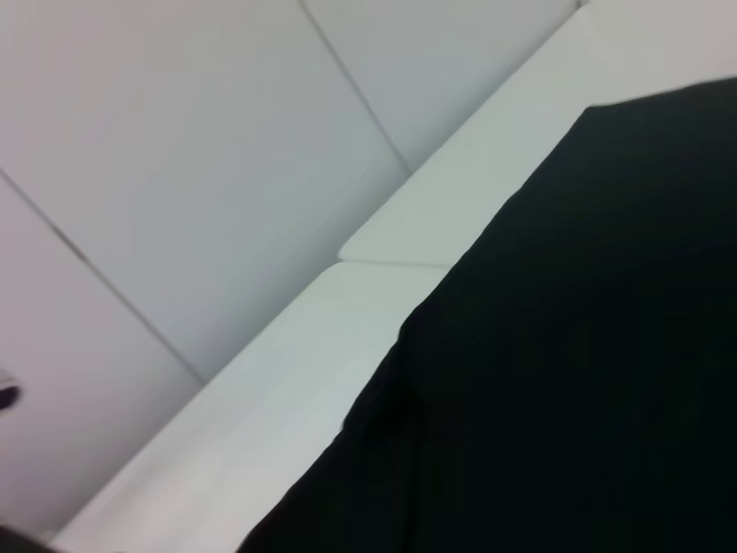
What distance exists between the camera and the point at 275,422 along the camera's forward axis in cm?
62.7

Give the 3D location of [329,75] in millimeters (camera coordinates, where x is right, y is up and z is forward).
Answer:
(-57, 255, 877)

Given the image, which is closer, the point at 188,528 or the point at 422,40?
the point at 188,528

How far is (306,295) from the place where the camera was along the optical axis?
0.82m

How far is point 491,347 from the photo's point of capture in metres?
0.52

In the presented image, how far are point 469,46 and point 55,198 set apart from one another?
1.896 feet

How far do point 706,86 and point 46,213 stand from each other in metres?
0.66

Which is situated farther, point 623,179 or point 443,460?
point 623,179

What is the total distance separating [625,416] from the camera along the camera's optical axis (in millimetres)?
396

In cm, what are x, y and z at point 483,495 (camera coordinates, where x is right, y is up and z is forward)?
(6.3, -12.8, 41.2)

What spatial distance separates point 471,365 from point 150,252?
0.44m

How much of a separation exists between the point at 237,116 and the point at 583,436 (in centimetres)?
57.9

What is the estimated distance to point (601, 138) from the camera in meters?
0.68

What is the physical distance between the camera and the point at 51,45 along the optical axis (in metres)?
0.71

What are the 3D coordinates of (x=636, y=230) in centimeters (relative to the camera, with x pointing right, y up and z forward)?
(19.5, 3.6, 52.7)

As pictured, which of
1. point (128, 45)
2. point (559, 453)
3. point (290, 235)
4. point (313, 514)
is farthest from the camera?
point (290, 235)

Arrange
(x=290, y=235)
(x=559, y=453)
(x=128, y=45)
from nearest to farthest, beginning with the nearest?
1. (x=559, y=453)
2. (x=128, y=45)
3. (x=290, y=235)

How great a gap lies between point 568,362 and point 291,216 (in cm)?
49.8

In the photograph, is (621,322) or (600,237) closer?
(621,322)

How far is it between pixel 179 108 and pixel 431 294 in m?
0.37

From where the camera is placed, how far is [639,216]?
21.20 inches

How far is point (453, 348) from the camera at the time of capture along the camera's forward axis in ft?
1.79

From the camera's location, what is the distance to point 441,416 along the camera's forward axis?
1.603 feet
